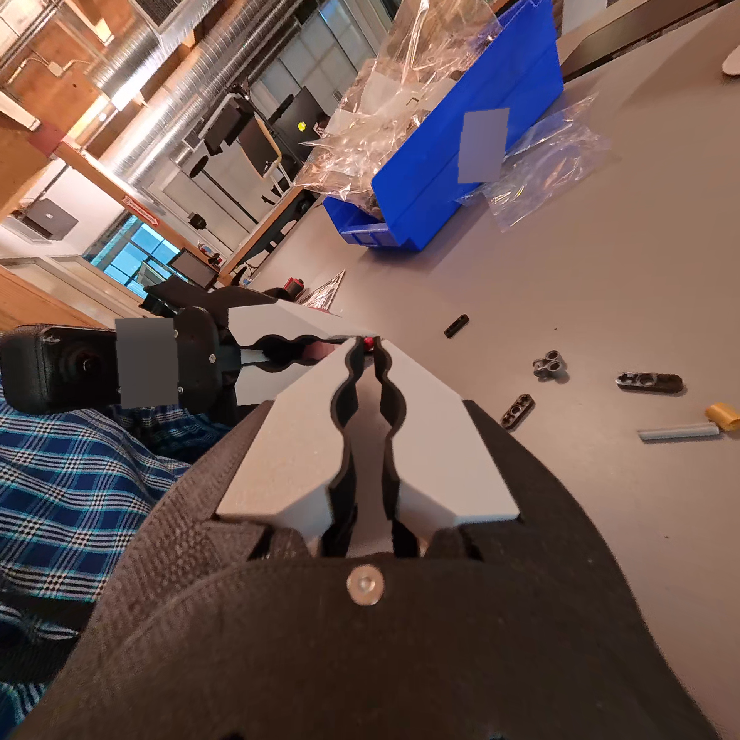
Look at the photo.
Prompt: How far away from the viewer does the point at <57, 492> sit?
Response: approx. 17.9 cm

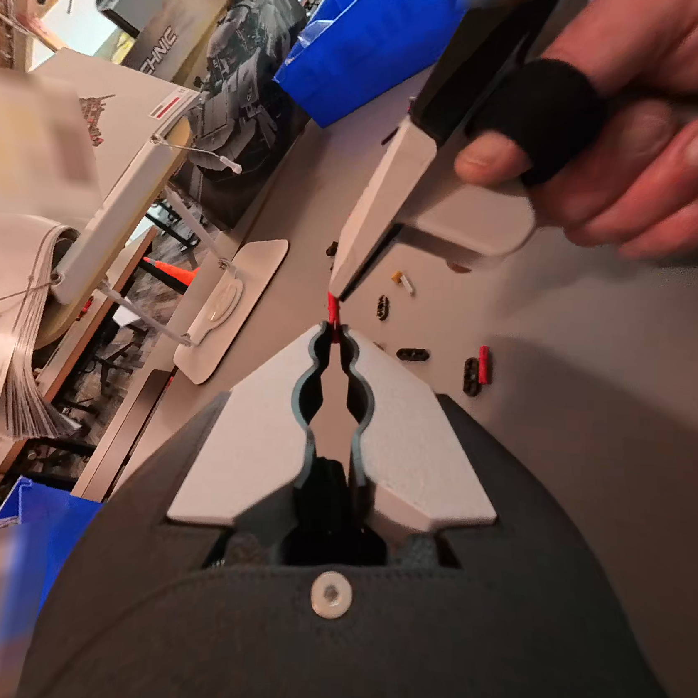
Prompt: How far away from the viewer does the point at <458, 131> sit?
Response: approx. 12.1 cm

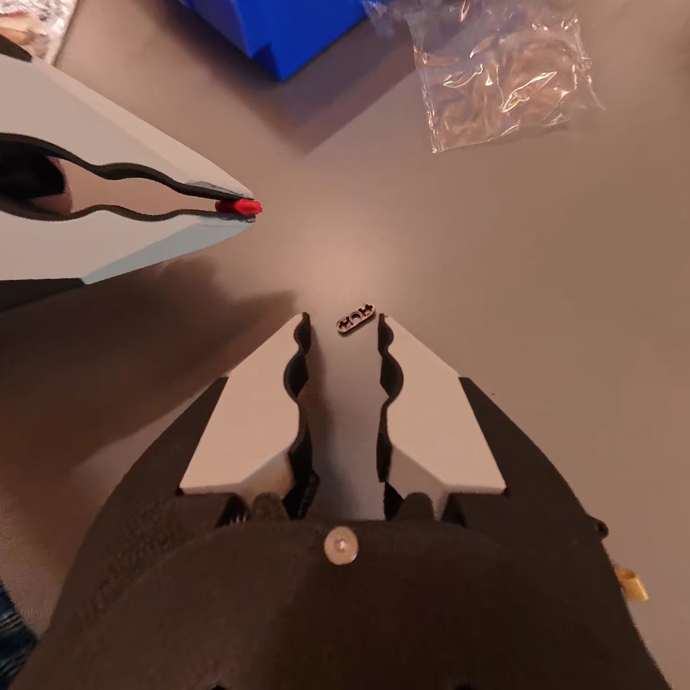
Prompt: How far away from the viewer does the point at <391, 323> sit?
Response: approx. 12.3 cm

